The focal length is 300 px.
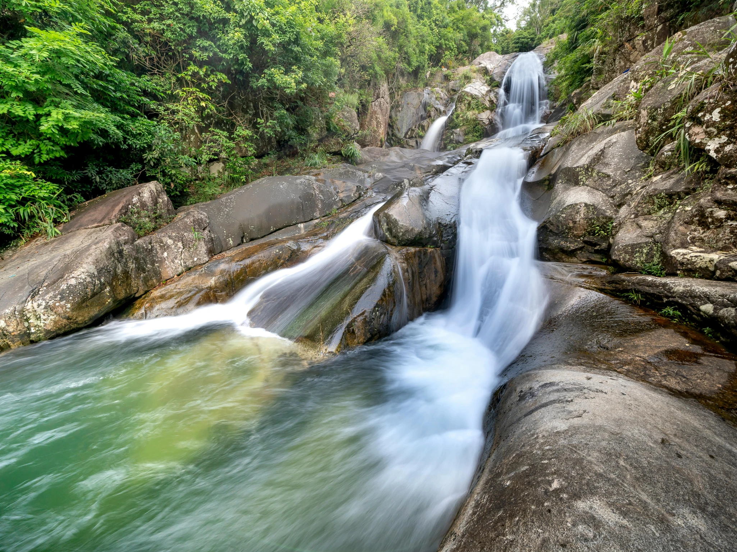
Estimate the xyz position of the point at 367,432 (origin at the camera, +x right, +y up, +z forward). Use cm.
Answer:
(-3, -176, 342)

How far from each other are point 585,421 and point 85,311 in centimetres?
722

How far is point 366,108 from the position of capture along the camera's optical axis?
53.3ft

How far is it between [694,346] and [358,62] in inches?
656

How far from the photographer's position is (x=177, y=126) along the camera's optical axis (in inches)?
323

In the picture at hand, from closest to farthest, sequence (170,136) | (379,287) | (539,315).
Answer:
(539,315), (379,287), (170,136)

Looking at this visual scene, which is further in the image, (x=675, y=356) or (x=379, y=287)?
(x=379, y=287)

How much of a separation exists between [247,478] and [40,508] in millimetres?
1706

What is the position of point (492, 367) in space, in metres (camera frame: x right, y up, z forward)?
(1.67, -1.24, 4.23)

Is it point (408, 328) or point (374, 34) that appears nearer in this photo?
point (408, 328)

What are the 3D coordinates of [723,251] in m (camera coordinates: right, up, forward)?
(3.61, 0.25, 3.30)

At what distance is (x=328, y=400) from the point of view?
12.6 ft

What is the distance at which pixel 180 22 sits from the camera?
786cm

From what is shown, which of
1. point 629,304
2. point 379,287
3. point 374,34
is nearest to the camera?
point 629,304

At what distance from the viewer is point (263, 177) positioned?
376 inches

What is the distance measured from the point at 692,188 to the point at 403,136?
16.0m

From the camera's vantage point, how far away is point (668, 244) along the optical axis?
147 inches

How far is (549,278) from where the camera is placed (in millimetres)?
4558

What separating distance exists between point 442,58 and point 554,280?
23576mm

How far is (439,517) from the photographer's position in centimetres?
241

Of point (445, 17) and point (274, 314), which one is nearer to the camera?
point (274, 314)

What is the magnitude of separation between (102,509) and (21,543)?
1.64 ft

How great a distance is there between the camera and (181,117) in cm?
803
